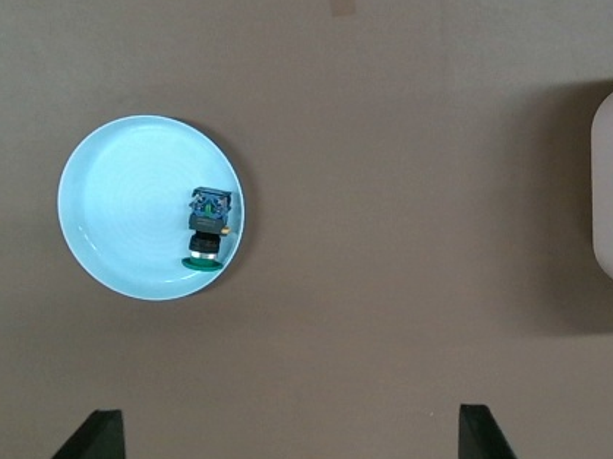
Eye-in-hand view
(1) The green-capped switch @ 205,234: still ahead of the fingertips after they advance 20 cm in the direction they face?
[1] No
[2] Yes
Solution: 2
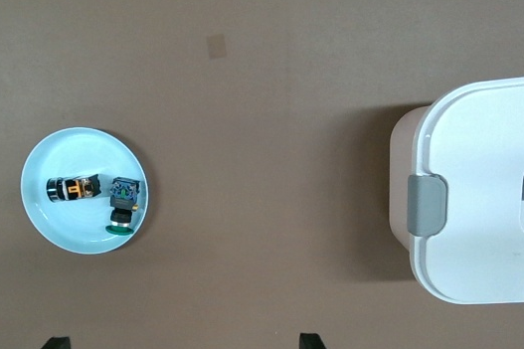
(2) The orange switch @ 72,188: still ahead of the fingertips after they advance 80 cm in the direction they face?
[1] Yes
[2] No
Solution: 2
